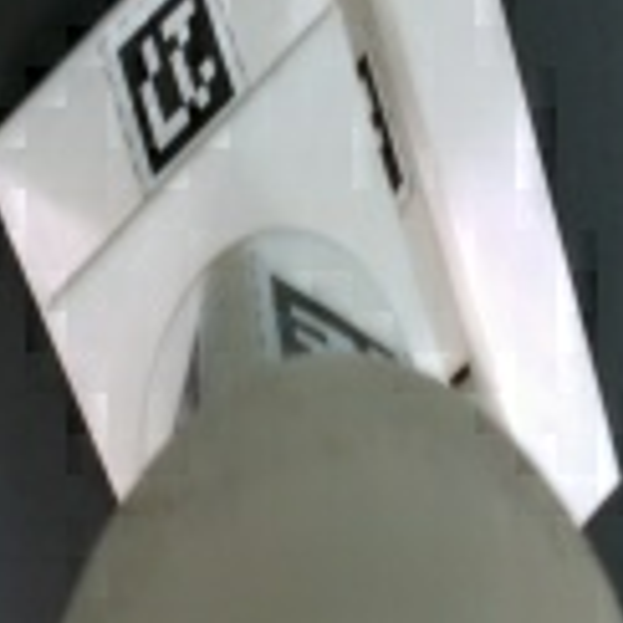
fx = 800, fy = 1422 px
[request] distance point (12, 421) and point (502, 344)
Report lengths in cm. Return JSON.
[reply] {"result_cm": 11.6}
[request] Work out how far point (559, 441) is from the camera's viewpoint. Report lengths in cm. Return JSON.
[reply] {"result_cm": 18.6}
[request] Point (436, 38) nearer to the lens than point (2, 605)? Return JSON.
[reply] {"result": true}
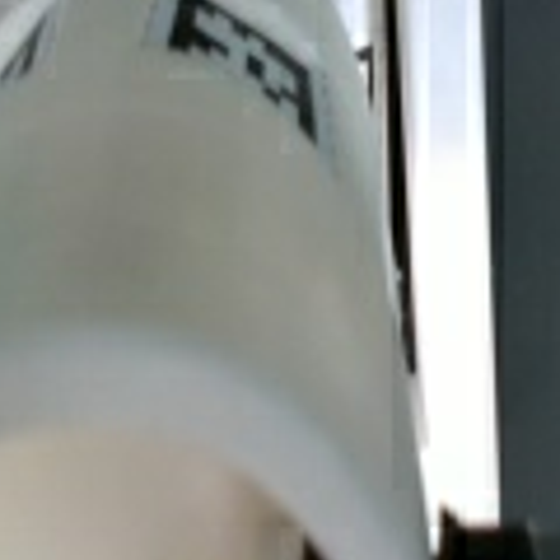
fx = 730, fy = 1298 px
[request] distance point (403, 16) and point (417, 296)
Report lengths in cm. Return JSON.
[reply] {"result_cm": 4.6}
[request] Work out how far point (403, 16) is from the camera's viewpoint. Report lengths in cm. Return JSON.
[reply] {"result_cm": 19.5}
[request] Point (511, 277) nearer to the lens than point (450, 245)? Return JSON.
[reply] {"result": false}
